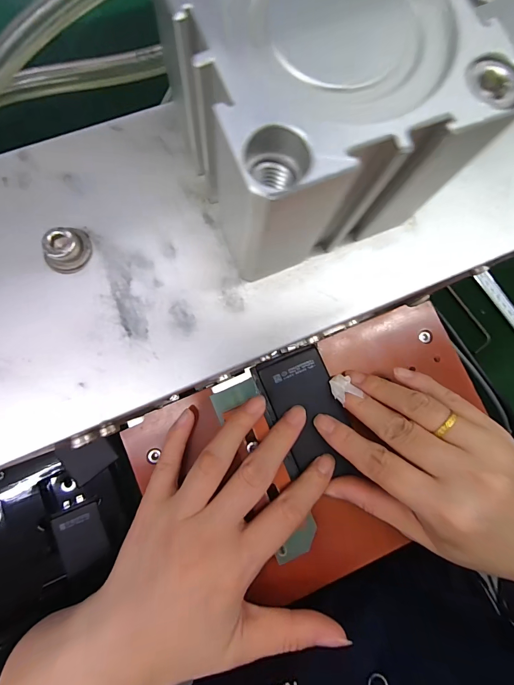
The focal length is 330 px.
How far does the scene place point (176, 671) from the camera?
0.17 metres

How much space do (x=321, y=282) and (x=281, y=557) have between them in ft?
0.59

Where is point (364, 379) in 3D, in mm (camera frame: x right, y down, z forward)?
(68, 23, 212)

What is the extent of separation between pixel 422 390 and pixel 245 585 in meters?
0.14

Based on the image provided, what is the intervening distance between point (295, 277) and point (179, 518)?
148 millimetres

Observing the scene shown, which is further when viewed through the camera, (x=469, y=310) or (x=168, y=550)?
(x=469, y=310)

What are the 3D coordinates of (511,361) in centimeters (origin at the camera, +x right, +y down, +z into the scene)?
(27.0, 2.0, 35.9)

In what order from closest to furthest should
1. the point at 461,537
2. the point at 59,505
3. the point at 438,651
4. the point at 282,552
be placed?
1. the point at 461,537
2. the point at 282,552
3. the point at 438,651
4. the point at 59,505

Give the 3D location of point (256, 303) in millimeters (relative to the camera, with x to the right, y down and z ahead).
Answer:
(0, -11, 89)

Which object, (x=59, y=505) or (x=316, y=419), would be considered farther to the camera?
(x=59, y=505)

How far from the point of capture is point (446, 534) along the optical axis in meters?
0.17

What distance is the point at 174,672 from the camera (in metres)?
0.17

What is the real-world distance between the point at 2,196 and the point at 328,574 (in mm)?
246

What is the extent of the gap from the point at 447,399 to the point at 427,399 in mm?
14

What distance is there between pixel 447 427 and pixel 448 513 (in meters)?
0.04

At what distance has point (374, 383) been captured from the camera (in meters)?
0.21

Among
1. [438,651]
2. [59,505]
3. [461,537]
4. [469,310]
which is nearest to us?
[461,537]

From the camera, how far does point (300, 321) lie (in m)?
0.09

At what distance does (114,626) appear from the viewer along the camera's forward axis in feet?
0.55

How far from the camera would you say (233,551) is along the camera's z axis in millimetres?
171

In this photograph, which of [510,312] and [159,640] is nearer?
[159,640]

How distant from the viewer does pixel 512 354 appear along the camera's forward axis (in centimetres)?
36.2

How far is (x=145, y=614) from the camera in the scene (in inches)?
6.55
